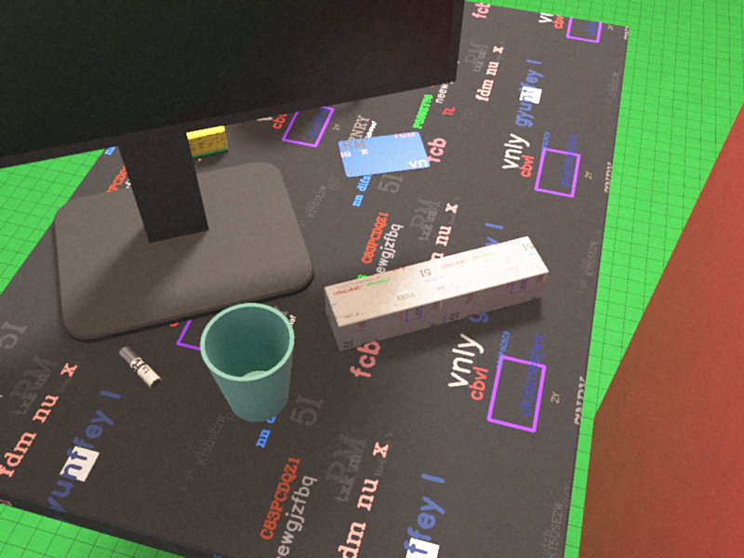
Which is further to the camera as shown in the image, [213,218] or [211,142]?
[211,142]

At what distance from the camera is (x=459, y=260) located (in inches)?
26.57

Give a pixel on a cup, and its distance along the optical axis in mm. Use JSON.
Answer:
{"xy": [250, 353], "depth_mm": 627}

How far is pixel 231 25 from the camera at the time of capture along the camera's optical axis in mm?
565

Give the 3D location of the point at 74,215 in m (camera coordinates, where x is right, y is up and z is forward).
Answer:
(-0.279, 0.060, 0.741)

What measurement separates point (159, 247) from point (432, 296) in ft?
0.839

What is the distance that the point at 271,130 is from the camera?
832mm

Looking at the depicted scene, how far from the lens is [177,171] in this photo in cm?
66.6

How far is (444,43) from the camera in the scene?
634 mm

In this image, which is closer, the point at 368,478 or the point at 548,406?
the point at 368,478

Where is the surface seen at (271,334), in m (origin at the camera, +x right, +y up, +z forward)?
(-0.078, -0.043, 0.608)

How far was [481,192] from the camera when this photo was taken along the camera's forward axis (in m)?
0.777

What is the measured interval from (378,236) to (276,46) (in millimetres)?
216

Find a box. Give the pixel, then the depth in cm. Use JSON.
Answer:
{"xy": [434, 292], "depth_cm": 65.4}

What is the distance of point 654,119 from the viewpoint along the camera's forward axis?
224.9 cm

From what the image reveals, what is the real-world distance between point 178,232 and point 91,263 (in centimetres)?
8.1

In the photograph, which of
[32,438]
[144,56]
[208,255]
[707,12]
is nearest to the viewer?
[144,56]

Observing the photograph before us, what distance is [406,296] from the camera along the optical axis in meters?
0.651

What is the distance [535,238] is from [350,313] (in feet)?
0.688
